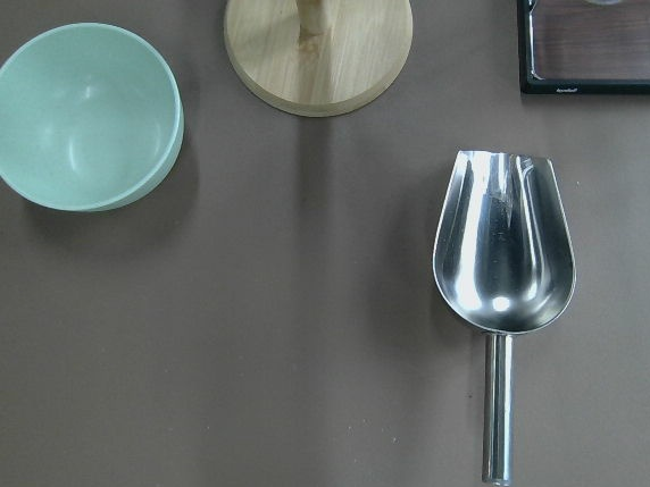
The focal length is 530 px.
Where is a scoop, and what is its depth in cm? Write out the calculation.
Location: (506, 255)
Edge pixels: (504, 153), (504, 485)
Span in pixels = 485 - 153 = 332 px
Physical span ≈ 23.6 cm
Distance from the camera = focal length × physical span / span in pixels = 530 × 23.6 / 332 = 37.7 cm
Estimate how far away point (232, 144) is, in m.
0.413
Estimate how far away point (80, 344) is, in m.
0.391
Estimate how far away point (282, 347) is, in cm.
39.1
